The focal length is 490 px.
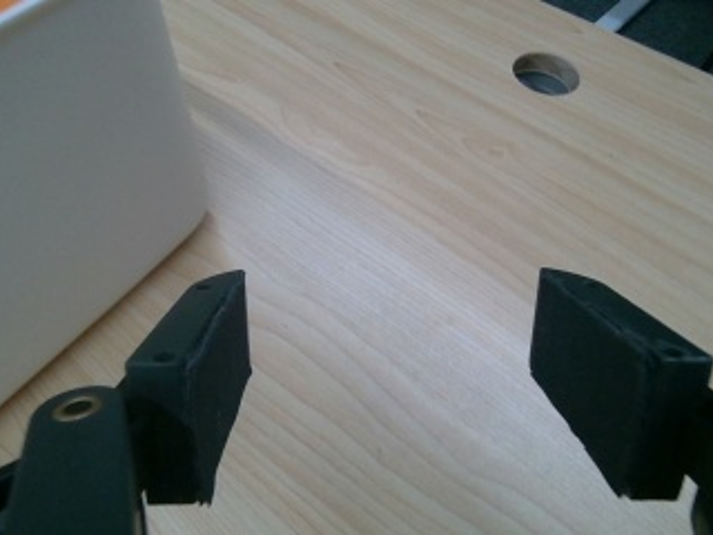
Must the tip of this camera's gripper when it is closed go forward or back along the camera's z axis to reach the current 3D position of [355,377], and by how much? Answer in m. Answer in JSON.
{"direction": "forward", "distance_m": 0.123}

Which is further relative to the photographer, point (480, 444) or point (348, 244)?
point (348, 244)

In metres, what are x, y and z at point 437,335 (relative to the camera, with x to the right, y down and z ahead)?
(0.042, 0.035, 0.249)

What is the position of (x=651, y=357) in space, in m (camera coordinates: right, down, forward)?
(0.042, 0.013, 0.069)

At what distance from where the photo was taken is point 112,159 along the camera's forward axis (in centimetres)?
19.6

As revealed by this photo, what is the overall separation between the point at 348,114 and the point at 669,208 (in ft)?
0.70

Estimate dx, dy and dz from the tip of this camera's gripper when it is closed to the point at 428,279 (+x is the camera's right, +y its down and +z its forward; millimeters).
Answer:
(33, -2, 153)

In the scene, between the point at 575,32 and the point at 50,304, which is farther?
the point at 575,32

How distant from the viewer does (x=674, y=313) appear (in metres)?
0.26

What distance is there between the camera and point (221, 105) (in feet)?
1.07

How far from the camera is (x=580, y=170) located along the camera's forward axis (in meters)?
0.31

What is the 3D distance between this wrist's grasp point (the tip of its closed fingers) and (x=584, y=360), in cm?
4.4

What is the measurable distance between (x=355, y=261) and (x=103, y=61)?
0.15 m

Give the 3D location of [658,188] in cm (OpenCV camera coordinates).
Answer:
(19.2, -5.0, 31.0)

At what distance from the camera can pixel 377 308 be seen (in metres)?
0.26

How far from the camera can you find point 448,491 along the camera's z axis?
0.21m

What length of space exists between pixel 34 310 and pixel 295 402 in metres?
0.12

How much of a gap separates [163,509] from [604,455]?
0.613 feet

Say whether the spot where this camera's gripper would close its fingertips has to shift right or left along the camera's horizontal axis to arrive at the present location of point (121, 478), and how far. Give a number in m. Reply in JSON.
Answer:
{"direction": "left", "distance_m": 0.033}

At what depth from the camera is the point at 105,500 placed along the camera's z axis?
0.05 metres

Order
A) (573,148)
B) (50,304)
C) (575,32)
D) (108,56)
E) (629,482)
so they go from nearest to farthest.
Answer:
1. (629,482)
2. (108,56)
3. (50,304)
4. (573,148)
5. (575,32)

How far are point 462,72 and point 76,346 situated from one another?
1.013 ft

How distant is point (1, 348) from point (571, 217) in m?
0.30

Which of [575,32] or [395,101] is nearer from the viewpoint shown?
[395,101]

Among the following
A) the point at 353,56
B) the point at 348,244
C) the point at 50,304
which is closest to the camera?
the point at 50,304

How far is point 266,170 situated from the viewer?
0.981 feet

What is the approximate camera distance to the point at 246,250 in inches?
10.59
